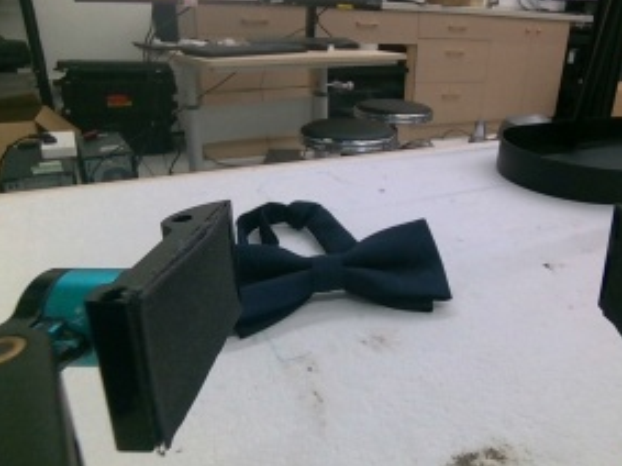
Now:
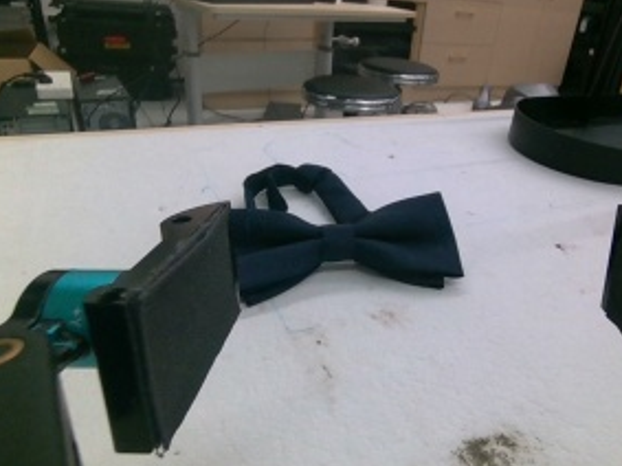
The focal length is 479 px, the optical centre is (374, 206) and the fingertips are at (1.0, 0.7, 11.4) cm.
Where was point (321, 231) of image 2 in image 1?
[311, 262]
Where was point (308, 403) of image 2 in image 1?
[299, 427]
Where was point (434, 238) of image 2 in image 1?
[420, 262]
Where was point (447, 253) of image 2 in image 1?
[434, 277]
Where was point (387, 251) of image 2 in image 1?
[376, 278]
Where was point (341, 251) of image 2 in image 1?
[331, 281]
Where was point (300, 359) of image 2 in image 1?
[291, 386]
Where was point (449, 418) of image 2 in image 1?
[438, 435]
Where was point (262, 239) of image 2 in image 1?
[253, 273]
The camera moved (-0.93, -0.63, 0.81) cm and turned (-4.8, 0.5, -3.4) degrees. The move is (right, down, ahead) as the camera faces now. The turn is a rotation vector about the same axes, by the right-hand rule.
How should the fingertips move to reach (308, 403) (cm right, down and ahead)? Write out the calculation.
In image 1: (299, 427)
Lens distortion: small
With the camera's turn undone = (299, 427) rotated by (4.8, -0.5, 3.4) degrees = (286, 376)
Shift in y = 376 - 403 = -27 px
Pixels from centre = 376 - 206 = 170 px
Depth = (focal length × move down - pixels from centre × move ahead) / shift = (479 × (-0.63) - 170 × 0.81) / (-27) = (-301.77 - 137.7) / (-27) = -439.47 / (-27) = 16.3 cm
Right of the camera = (x - centre x) × depth / focal length = (308 - 374) × 16.3 / 479 = -2.2 cm
Down from the camera = (y - centre y) × depth / focal length = (403 - 206) × 16.3 / 479 = 6.7 cm
Offset = (right, down, depth) - fingertips = (-2.2, 6.7, 16.3) - (1.0, 0.7, 11.4) = (-3.2, 6.0, 4.9) cm
Between the fingers? no
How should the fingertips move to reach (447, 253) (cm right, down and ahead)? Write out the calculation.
In image 1: (434, 277)
Lens distortion: small
With the camera's turn undone = (434, 277) rotated by (4.8, -0.5, 3.4) degrees = (426, 240)
Shift in x = 426 - 447 = -21 px
Pixels from centre = 426 - 374 = 52 px
Depth = (focal length × move right - pixels from centre × move ahead) / shift = (479 × (-0.93) - 52 × 0.81) / (-21) = (-445.47 - 42.12) / (-21) = -487.59 / (-21) = 23.2 cm
Right of the camera = (x - centre x) × depth / focal length = (447 - 374) × 23.2 / 479 = 3.5 cm
Down from the camera = (y - centre y) × depth / focal length = (253 - 206) × 23.2 / 479 = 2.3 cm
Offset = (right, down, depth) - fingertips = (3.5, 2.3, 23.2) - (1.0, 0.7, 11.4) = (2.5, 1.6, 11.8) cm
Between the fingers? no
